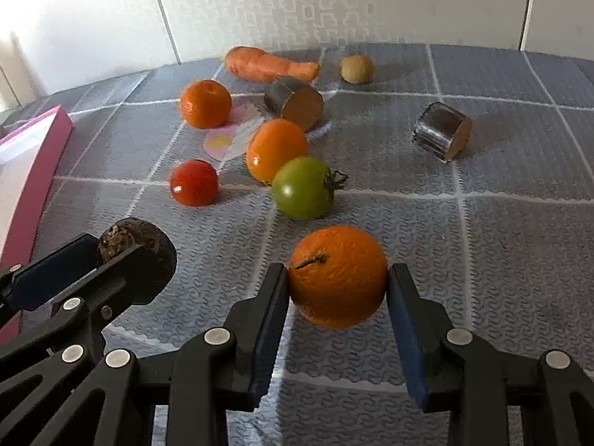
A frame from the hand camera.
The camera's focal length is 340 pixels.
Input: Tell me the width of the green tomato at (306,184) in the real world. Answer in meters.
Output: 0.033 m
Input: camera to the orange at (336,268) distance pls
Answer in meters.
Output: 0.114 m
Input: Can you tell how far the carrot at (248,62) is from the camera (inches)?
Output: 11.1 in
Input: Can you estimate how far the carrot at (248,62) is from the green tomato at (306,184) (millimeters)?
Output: 168 mm
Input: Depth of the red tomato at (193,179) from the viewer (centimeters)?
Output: 18.9 cm
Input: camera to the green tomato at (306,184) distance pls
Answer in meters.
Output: 0.170 m
